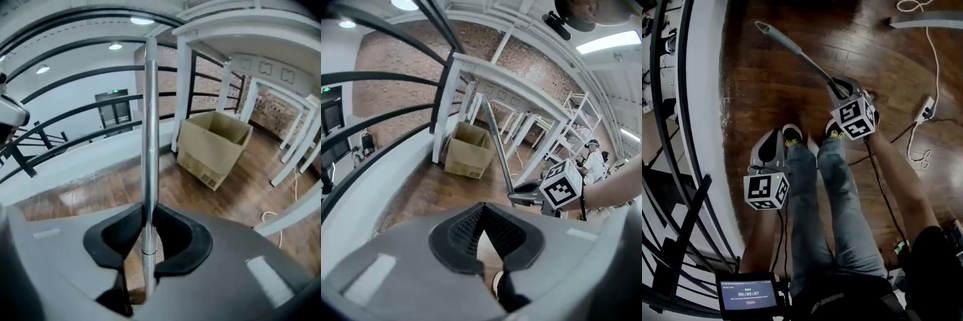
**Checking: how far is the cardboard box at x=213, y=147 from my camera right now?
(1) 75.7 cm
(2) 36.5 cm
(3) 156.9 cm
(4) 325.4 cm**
2

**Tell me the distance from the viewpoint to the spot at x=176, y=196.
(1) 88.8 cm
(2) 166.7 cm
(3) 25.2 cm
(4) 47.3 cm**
4

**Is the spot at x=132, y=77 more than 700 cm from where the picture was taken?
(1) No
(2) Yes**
1

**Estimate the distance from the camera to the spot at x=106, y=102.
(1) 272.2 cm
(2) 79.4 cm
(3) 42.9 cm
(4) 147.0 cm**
3

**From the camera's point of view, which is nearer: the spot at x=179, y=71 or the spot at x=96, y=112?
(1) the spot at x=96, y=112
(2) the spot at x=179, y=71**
2

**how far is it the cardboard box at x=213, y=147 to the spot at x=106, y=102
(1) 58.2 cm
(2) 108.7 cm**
1

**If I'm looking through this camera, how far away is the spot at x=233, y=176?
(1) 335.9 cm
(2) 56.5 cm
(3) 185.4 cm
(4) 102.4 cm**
2

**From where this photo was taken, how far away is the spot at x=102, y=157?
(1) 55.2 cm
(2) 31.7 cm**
1

